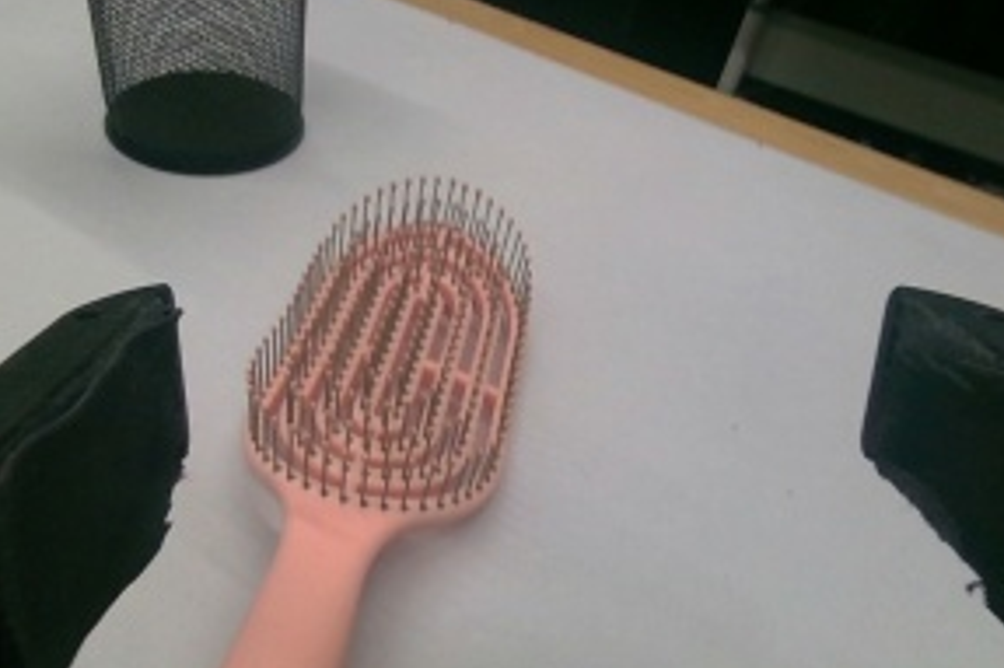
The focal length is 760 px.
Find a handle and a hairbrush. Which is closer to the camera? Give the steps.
Handle: pixel (302, 620), depth ~ 14.8 cm
Hairbrush: pixel (383, 368), depth ~ 22.7 cm
Depths: 14.8 < 22.7
Closer: handle
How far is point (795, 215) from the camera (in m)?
0.354
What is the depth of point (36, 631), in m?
0.062
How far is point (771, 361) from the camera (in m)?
0.269
